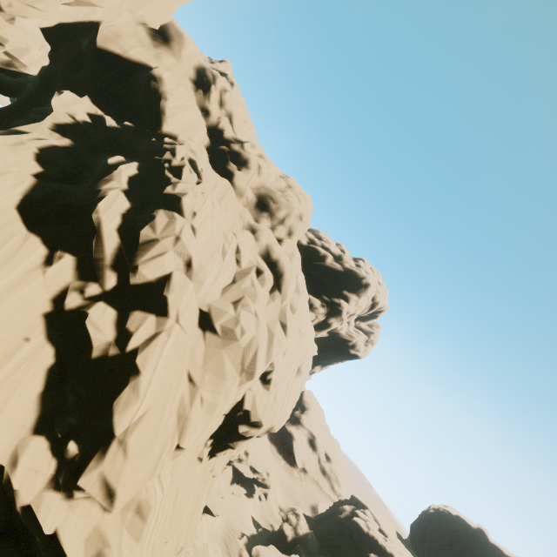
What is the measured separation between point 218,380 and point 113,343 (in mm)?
5253

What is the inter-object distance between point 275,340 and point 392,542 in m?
48.2

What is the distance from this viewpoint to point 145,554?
9445 millimetres

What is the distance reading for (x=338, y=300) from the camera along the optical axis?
3944 cm

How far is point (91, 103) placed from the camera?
19.5 meters

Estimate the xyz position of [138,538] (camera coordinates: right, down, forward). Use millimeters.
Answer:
(-4675, 8694, 9320)

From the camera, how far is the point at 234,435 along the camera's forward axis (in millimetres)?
18266

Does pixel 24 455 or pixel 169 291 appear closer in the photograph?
pixel 24 455

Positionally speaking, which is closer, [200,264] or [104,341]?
[104,341]

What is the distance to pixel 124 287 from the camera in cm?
1365

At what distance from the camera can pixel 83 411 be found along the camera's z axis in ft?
34.5

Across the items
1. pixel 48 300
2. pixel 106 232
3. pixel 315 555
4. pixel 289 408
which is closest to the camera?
pixel 48 300

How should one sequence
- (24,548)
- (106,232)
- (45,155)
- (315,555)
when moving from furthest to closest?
(315,555) → (45,155) → (106,232) → (24,548)

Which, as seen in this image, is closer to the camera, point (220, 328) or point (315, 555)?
point (220, 328)

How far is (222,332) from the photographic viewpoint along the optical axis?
51.4 feet

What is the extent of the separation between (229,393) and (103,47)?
89.9 ft

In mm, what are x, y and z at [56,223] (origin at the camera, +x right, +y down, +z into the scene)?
(-10348, -2572, 12961)

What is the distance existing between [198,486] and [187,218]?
53.4 ft

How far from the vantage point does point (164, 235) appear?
1476cm

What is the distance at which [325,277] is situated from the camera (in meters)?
39.5

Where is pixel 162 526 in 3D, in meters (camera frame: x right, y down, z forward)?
(-5.27, 11.26, 12.62)

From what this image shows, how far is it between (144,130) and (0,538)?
23.7m

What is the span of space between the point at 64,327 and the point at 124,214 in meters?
6.03
